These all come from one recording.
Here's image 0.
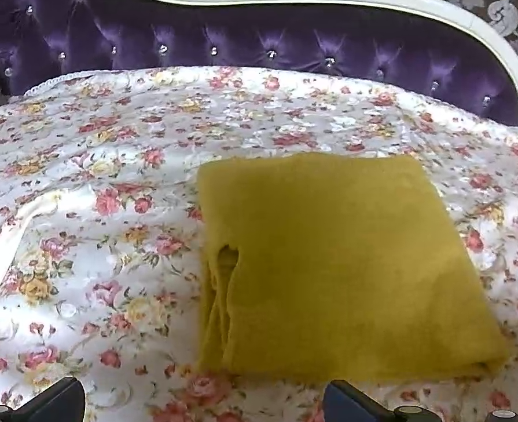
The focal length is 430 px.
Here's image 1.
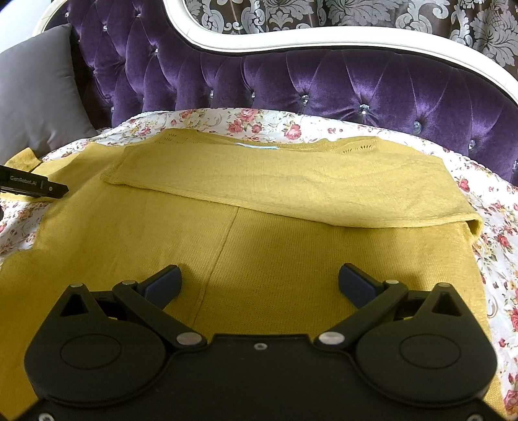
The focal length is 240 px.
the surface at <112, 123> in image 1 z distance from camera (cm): 53.5
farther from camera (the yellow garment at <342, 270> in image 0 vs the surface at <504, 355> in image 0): yellow garment at <342, 270> in image 0
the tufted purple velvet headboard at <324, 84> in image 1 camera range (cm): 33.6
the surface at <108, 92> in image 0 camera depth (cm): 67.5
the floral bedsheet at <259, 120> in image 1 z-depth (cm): 34.6
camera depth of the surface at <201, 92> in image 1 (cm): 45.6
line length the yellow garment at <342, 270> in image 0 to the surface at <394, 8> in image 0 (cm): 59.0
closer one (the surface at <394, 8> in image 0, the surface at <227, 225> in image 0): surface at <227, 225> in image 0
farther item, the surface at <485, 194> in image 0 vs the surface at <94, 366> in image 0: surface at <485, 194> in image 0
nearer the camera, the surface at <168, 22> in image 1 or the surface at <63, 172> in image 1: surface at <63, 172> in image 1
